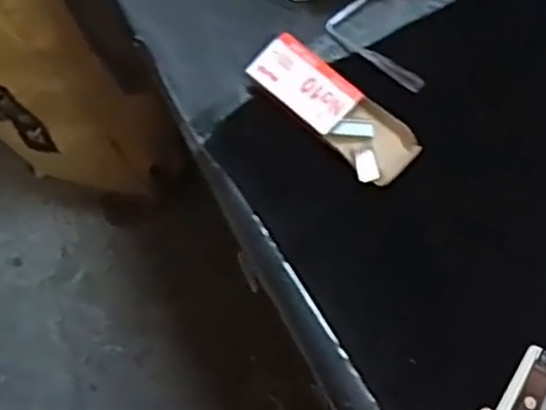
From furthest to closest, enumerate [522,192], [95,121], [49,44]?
[95,121], [49,44], [522,192]

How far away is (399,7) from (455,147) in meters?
0.090

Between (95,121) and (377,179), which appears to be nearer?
(377,179)

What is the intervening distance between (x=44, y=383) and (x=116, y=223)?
241 millimetres

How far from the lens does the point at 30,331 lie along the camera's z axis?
1.107 meters

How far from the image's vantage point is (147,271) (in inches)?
42.03

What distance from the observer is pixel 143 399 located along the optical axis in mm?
1046

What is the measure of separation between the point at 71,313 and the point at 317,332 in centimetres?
83.3

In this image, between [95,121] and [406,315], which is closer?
[406,315]

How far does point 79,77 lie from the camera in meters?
0.860

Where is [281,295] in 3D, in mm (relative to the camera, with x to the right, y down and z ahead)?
(6, 42, 349)

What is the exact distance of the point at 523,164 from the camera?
34.2cm

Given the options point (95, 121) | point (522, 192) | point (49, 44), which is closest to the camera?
point (522, 192)

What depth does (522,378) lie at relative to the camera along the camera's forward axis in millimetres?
264

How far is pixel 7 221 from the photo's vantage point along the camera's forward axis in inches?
44.83

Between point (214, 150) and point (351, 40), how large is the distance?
0.295 ft

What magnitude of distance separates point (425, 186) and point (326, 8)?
0.114 meters

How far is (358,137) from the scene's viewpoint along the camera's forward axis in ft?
1.185

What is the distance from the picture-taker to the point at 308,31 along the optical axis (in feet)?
1.260

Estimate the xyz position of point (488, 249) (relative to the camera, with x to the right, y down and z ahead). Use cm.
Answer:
(10.5, 2.1, 34.4)

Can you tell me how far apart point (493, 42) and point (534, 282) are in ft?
0.391

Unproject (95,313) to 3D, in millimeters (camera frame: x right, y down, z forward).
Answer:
(-240, 153, 1099)
